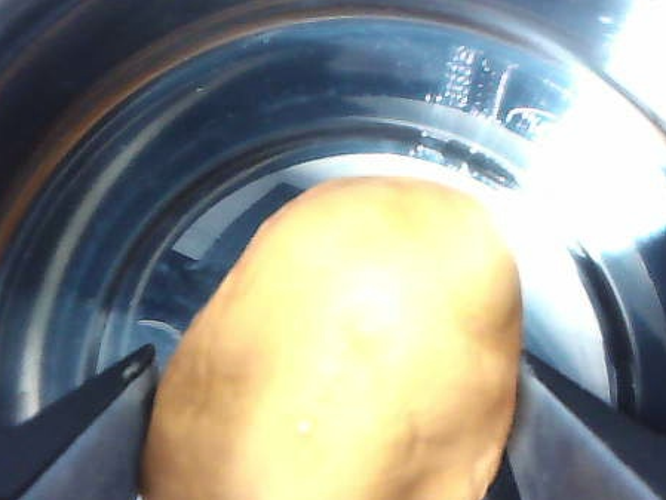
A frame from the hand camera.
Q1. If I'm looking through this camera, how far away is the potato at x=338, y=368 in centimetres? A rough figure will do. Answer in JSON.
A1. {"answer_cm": 10}

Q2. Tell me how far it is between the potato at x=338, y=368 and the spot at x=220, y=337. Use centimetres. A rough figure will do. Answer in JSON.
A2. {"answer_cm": 2}

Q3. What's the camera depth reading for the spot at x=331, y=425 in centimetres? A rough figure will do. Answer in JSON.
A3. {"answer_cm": 10}

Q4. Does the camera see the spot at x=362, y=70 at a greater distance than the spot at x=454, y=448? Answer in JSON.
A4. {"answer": true}

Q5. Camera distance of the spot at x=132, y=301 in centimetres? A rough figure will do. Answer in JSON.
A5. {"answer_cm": 19}

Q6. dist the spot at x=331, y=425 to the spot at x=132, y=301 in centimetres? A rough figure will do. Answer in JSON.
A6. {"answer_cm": 11}

